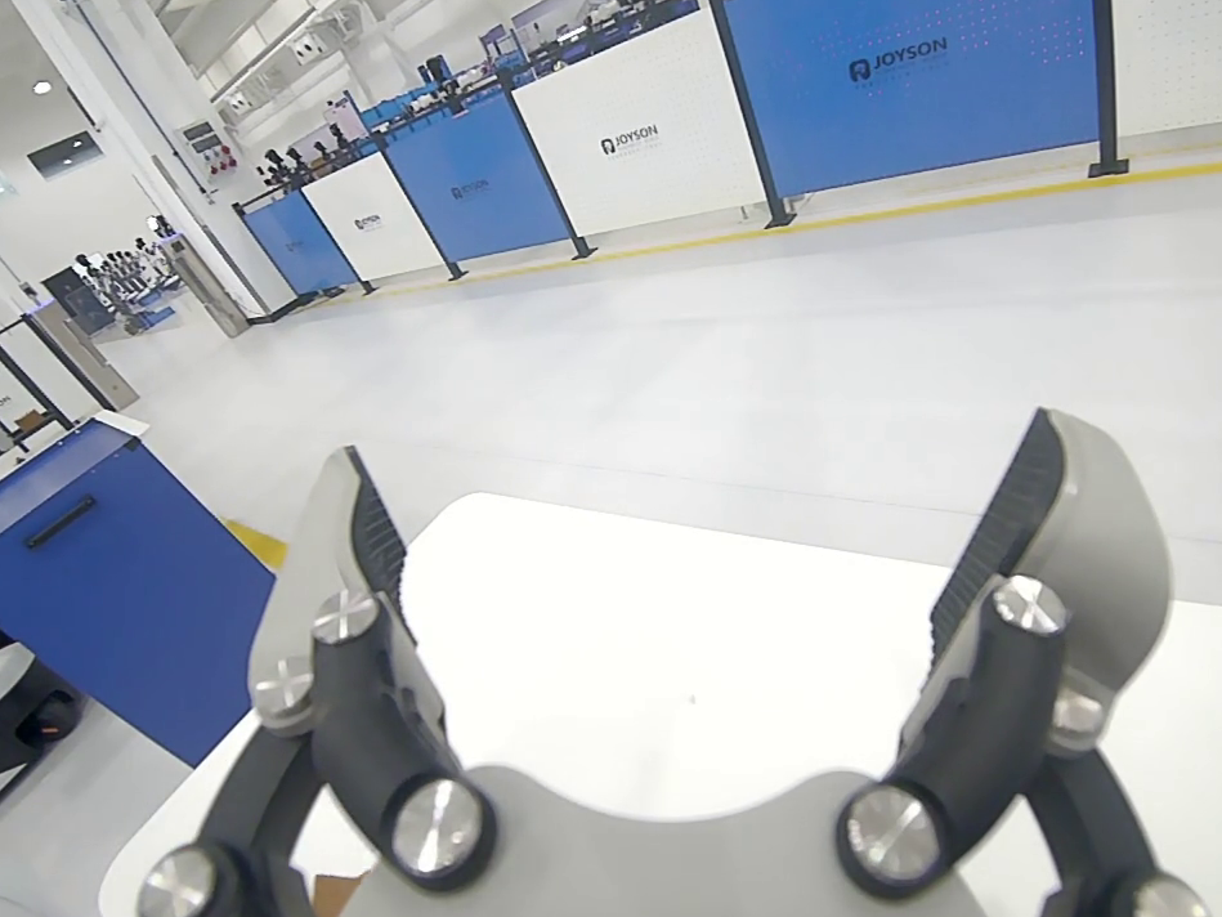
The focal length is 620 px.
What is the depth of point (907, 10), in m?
2.504
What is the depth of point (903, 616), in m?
0.525
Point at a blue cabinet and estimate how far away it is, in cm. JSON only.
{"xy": [111, 587], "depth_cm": 120.3}
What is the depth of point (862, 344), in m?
2.122
